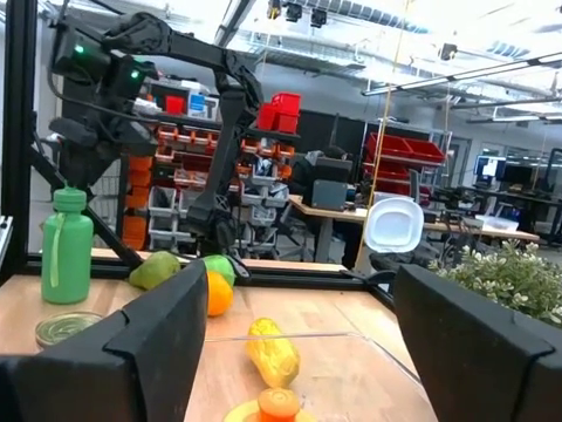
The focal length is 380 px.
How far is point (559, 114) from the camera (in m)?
5.094
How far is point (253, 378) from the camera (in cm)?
48.6
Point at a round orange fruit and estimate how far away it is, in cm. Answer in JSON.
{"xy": [220, 291], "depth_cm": 62.9}
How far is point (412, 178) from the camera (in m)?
4.627
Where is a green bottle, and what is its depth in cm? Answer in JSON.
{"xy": [67, 229], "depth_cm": 57.5}
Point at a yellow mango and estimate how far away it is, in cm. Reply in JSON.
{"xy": [273, 353], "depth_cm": 47.7}
